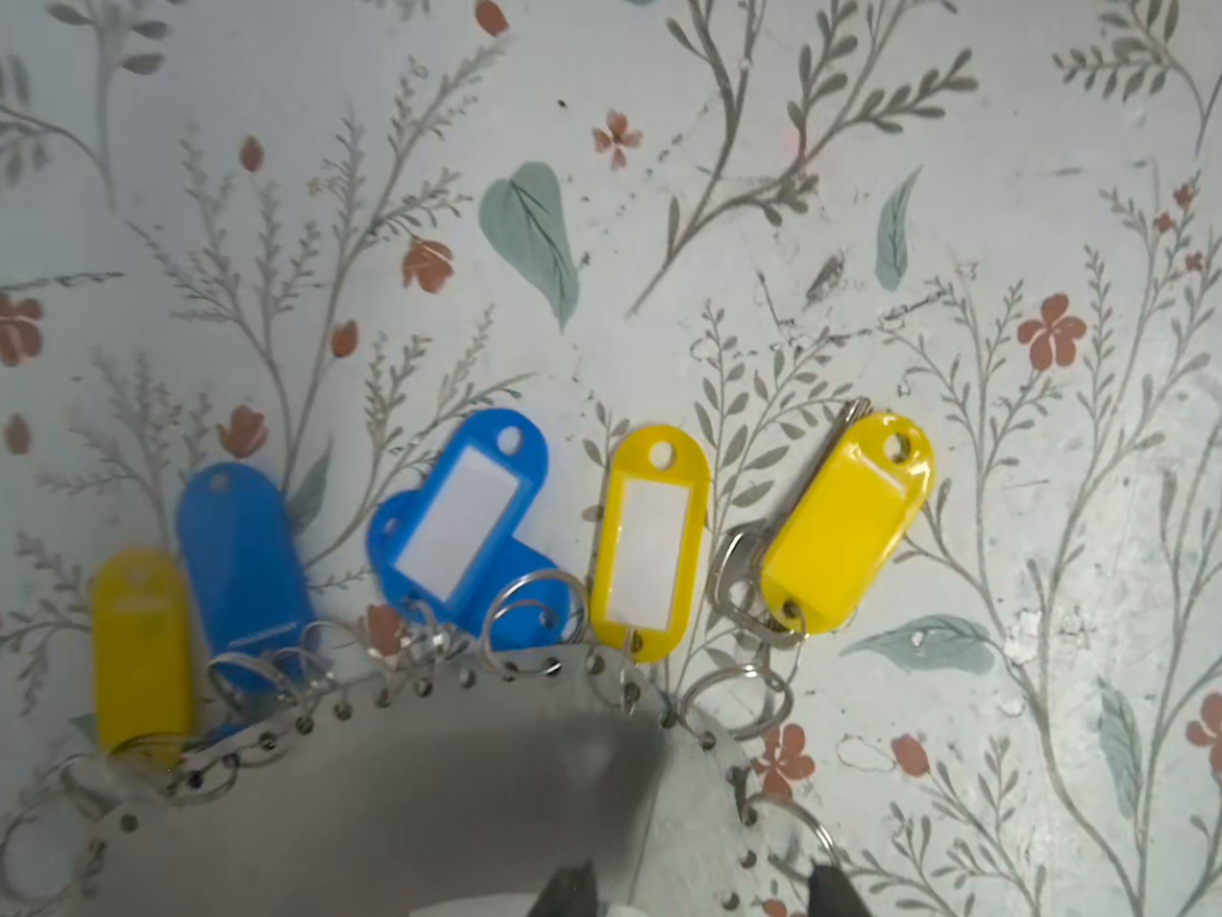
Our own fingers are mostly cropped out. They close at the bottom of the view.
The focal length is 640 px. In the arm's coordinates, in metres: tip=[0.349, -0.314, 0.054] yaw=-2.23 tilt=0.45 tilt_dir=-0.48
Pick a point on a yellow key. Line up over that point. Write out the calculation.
Yellow key: pixel (139, 592)
Spot straight below the gripper: (709, 768)
Error right in the picture: about -0.130 m
Error up in the picture: about 0.037 m
Picture right, in the arm's axes = (cos(yaw), sin(yaw)) = (cos(-2.23), sin(-2.23)) = (-0.612, -0.790)
Picture up, in the arm's axes = (-sin(yaw), cos(yaw)) = (0.790, -0.612)
Move = error right * picture right + error up * picture up = -0.130 * (-0.612, -0.790) + 0.037 * (0.790, -0.612) = (0.109, 0.080) m
Target = tip + move = (0.349, -0.314) + (0.109, 0.080) = (0.458, -0.234) m
Length of the move = sqrt(0.109^2 + 0.080^2) = 0.135 m
Already lined up (within 0.02 m)? 0.135 >= 0.02, so no
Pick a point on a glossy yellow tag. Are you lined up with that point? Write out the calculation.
Glossy yellow tag: pixel (843, 528)
Spot straight below the gripper: (709, 768)
Error right in the picture: about 0.029 m
Error up in the picture: about 0.051 m
Picture right, in the arm's axes = (cos(yaw), sin(yaw)) = (cos(-2.23), sin(-2.23)) = (-0.612, -0.790)
Picture up, in the arm's axes = (-sin(yaw), cos(yaw)) = (0.790, -0.612)
Move = error right * picture right + error up * picture up = 0.029 * (-0.612, -0.790) + 0.051 * (0.790, -0.612) = (0.023, -0.054) m
Target = tip + move = (0.349, -0.314) + (0.023, -0.054) = (0.372, -0.368) m
Length of the move = sqrt(0.023^2 + (-0.054)^2) = 0.059 m
Lined up (within 0.02 m)? 0.059 >= 0.02, so no
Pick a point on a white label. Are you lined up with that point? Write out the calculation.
White label: pixel (447, 540)
Spot straight below the gripper: (709, 768)
Error right in the picture: about -0.059 m
Error up in the picture: about 0.048 m
Picture right, in the arm's axes = (cos(yaw), sin(yaw)) = (cos(-2.23), sin(-2.23)) = (-0.612, -0.790)
Picture up, in the arm's axes = (-sin(yaw), cos(yaw)) = (0.790, -0.612)
Move = error right * picture right + error up * picture up = -0.059 * (-0.612, -0.790) + 0.048 * (0.790, -0.612) = (0.074, 0.017) m
Target = tip + move = (0.349, -0.314) + (0.074, 0.017) = (0.423, -0.297) m
Length of the move = sqrt(0.074^2 + 0.017^2) = 0.076 m
Lined up (within 0.02 m)? 0.076 >= 0.02, so no
